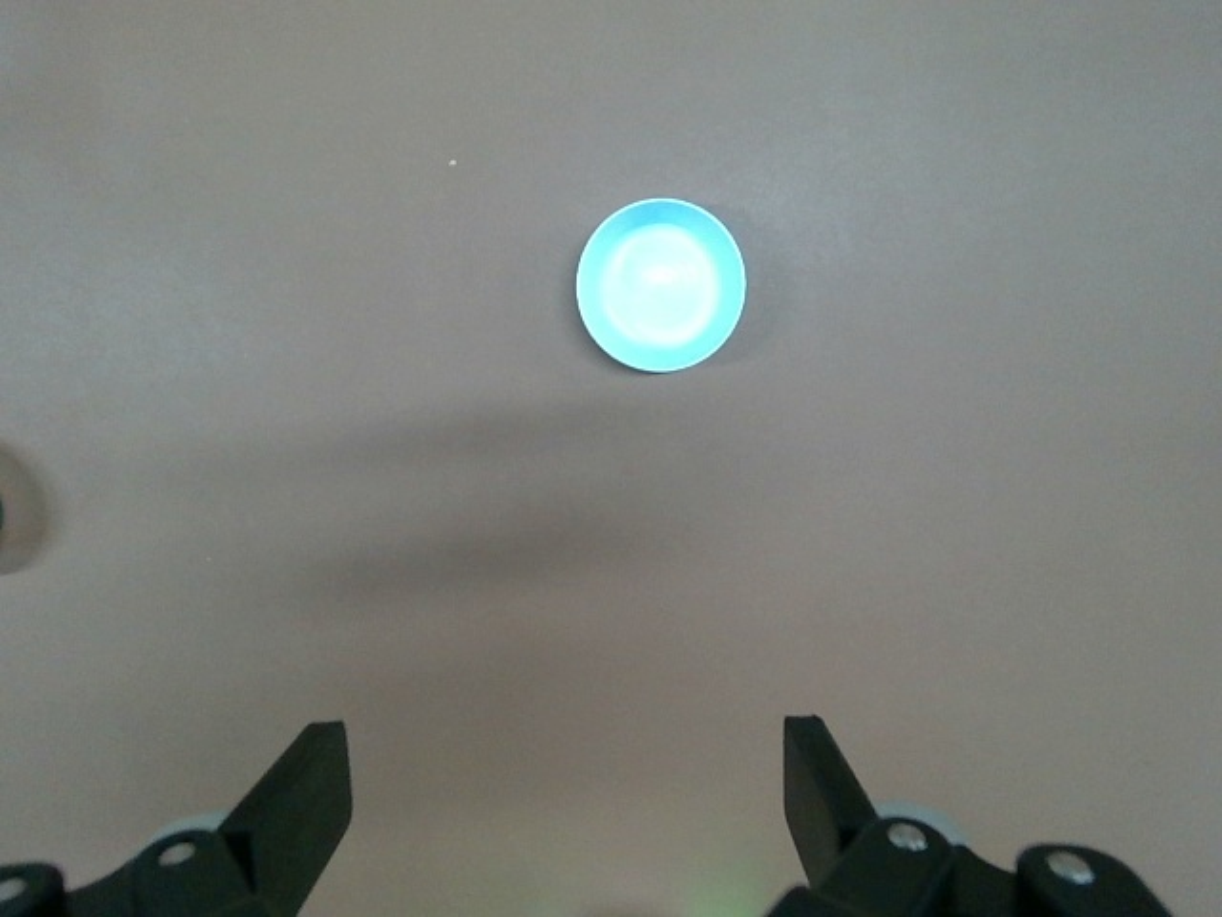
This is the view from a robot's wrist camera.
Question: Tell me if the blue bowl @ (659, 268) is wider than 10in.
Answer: No.

